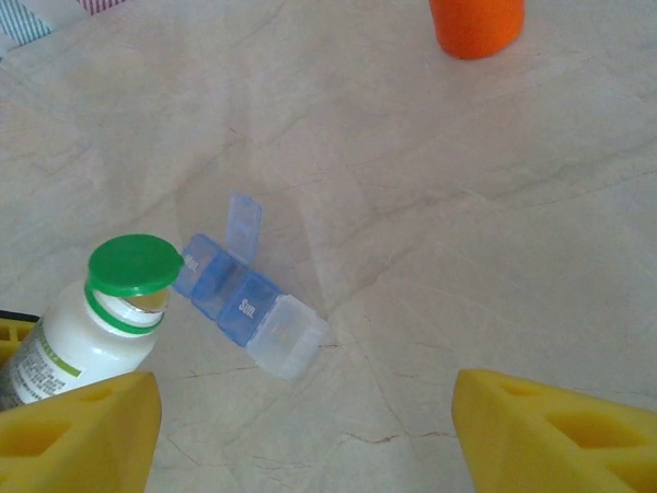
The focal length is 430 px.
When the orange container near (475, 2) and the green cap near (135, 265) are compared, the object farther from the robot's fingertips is the orange container.
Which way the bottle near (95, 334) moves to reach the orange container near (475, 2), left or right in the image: right.
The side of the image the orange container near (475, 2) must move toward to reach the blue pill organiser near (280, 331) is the left.
